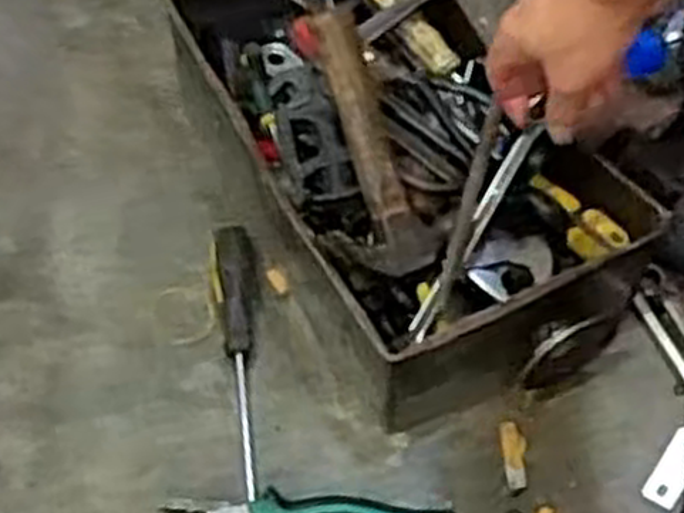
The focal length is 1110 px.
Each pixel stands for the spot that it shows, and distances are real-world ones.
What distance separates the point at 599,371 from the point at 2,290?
1.464 ft

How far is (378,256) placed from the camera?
2.339 feet

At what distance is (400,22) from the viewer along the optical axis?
84.1 cm

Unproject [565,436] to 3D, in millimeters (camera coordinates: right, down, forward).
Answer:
(154, 125, 769)

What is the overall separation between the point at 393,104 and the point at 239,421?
248 millimetres

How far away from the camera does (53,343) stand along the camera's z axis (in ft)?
2.633

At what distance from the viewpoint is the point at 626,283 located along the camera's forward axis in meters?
0.803

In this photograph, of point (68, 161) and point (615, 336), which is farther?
point (68, 161)

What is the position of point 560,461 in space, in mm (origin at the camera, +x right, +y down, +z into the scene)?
(149, 140, 761)

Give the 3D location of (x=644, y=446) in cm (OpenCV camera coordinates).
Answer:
(20.8, 13.1, 76.8)

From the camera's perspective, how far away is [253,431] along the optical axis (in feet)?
2.520

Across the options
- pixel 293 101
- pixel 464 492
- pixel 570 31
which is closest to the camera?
pixel 570 31

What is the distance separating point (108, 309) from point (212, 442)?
0.134 meters

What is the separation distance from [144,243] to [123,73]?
17.9cm

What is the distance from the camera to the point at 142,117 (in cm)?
92.2

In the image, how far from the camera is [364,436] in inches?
30.44

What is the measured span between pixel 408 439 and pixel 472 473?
1.98 inches

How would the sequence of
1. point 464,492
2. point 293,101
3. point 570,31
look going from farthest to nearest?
point 293,101 > point 464,492 > point 570,31

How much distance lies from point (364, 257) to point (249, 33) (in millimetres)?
277

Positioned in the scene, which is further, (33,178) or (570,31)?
(33,178)

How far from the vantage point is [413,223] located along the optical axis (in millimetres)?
731

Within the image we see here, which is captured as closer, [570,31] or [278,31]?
[570,31]

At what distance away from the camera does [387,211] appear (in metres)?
0.729
